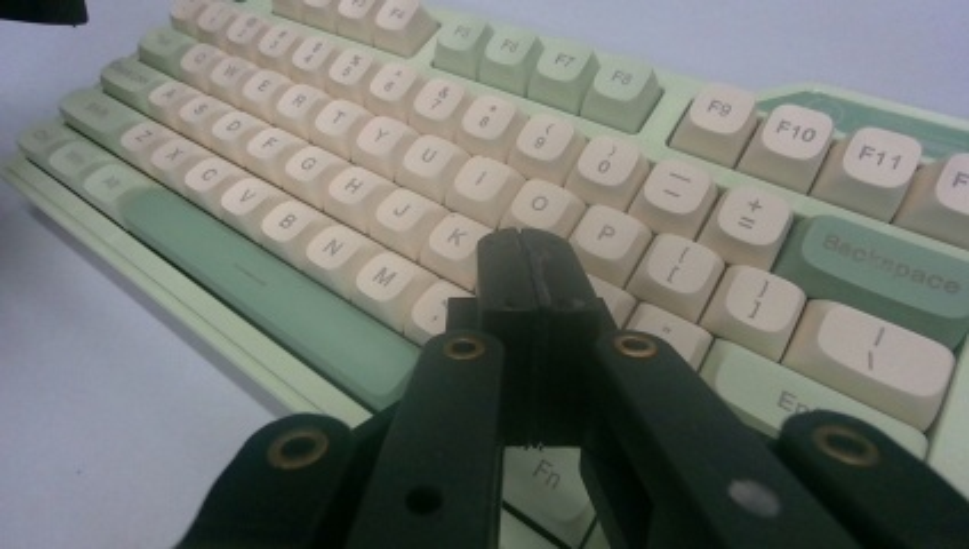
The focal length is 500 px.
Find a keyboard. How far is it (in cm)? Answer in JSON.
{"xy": [286, 163], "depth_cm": 15.6}
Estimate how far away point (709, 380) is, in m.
0.104
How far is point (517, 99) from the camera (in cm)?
15.6
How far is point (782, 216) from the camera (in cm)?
11.5
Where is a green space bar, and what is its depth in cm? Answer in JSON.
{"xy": [362, 355], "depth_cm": 12.1}
